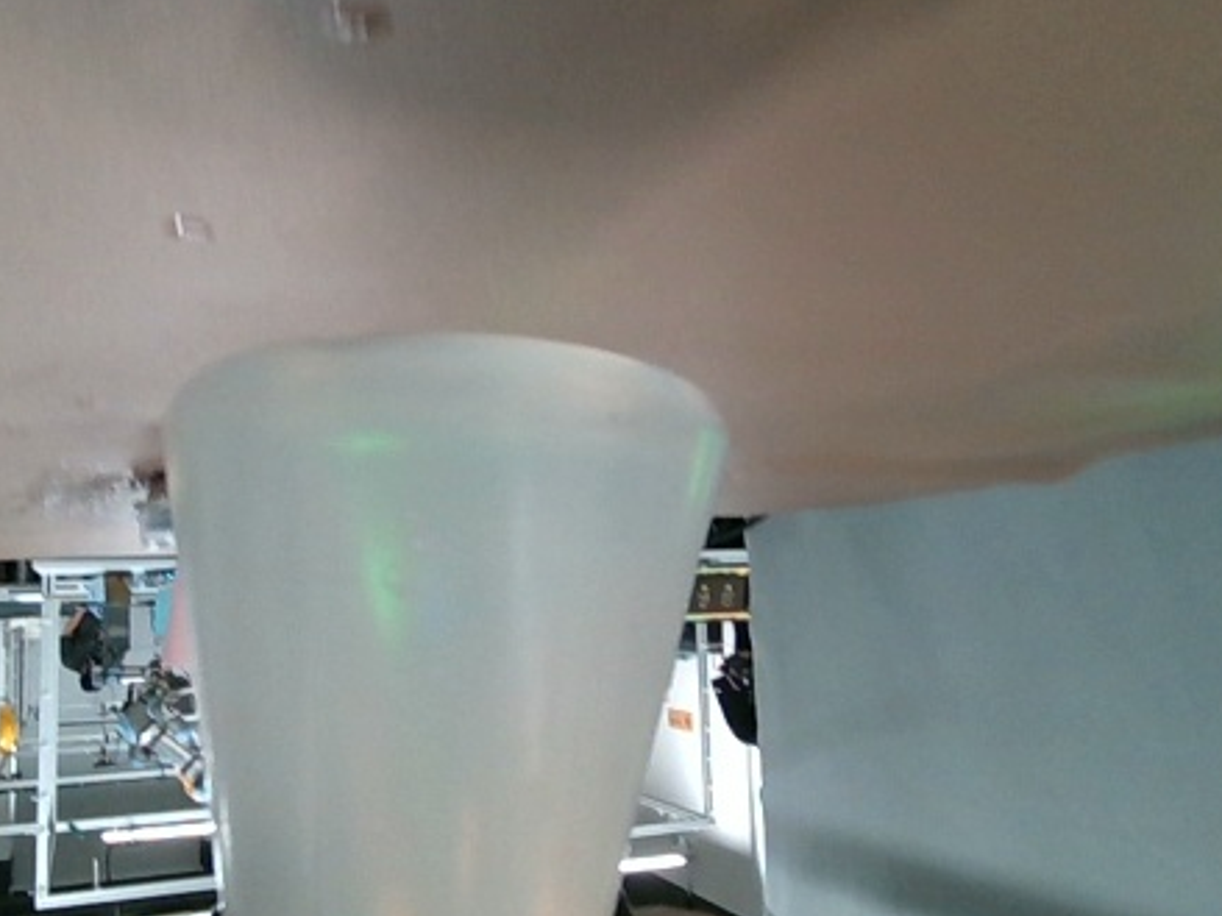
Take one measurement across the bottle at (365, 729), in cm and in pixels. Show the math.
True size ≈ 5.2 cm
Edge pixels: (204, 729), (652, 729)
Size in the image = 652 − 204 = 448 px
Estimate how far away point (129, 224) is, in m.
0.237
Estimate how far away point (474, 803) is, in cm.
11.2
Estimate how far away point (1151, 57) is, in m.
0.174
